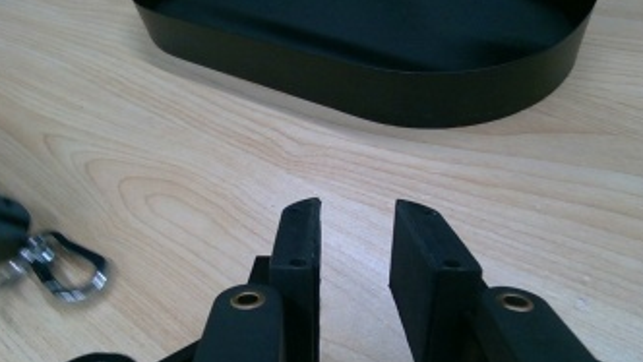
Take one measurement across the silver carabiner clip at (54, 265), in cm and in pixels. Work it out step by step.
Actual span ≈ 3.7 cm
Endpoints: (18, 257), (107, 277)
Apparent span = √((107 - 18)² + (277 - 257)²) = 91 px
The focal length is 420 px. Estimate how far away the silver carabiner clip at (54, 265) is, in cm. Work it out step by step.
Distance = focal length × actual span / apparent span = 420 × 3.7 / 91 = 17.1 cm
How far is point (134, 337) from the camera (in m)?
0.154
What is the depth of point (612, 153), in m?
0.175
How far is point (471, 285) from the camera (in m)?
0.073
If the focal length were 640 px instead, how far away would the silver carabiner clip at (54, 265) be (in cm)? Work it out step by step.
Distance = focal length × actual span / apparent span = 640 × 3.7 / 91 = 26.0 cm
